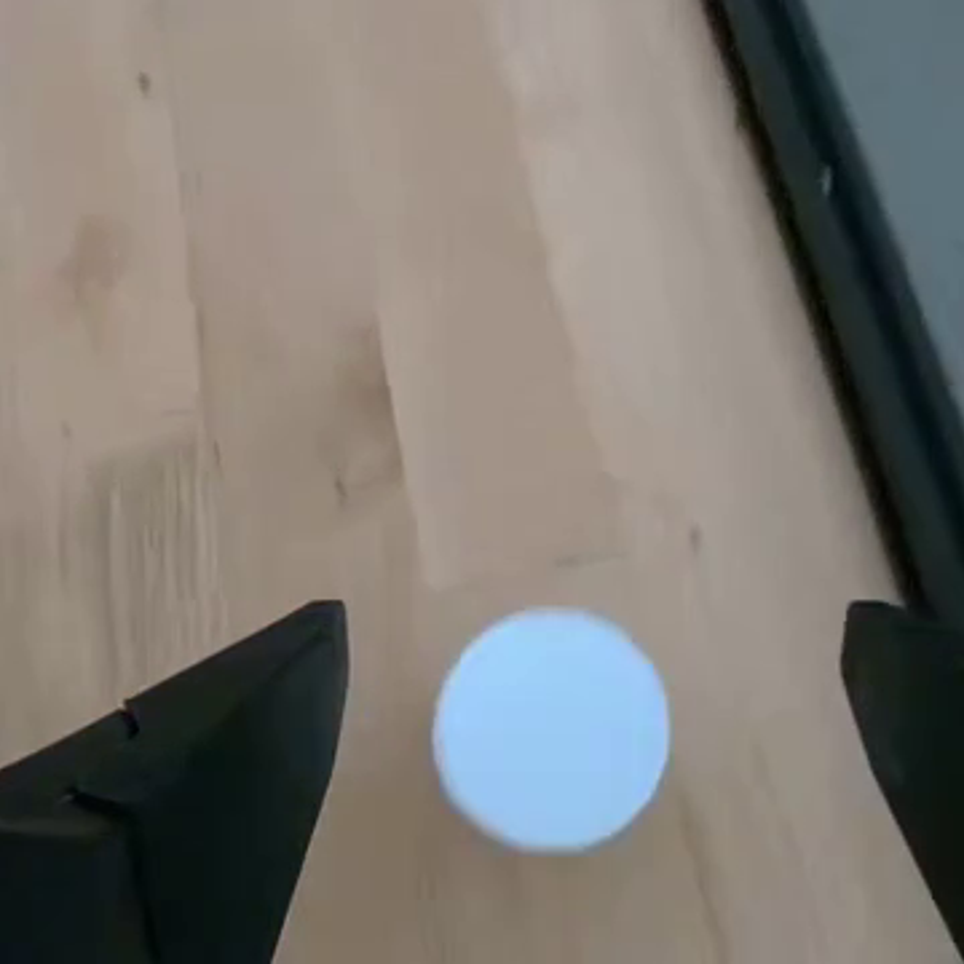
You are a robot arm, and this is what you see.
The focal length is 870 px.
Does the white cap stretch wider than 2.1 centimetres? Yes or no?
yes
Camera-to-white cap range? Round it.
13 centimetres.
